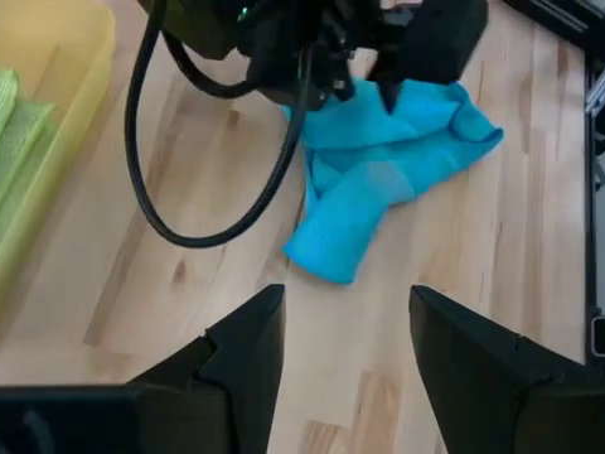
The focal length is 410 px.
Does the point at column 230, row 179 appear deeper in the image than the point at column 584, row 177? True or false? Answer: false
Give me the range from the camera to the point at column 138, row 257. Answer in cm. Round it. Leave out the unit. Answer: 31
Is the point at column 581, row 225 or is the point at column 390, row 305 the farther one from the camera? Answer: point at column 581, row 225
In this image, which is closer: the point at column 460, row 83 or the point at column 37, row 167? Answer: point at column 37, row 167
